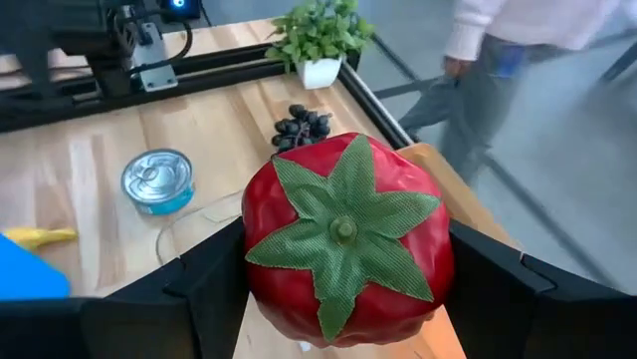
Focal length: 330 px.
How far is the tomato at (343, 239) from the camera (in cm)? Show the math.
True span ~ 5.2 cm
Endpoints: (245, 247), (448, 232)
Apparent span = sqrt((448 - 245)**2 + (247 - 232)**2) = 204 px
Depth = focal length * true span / apparent span = 330 * 5.2 / 204 = 8.4 cm
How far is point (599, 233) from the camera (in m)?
1.528
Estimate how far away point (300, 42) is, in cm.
49.5
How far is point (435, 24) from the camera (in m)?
2.505
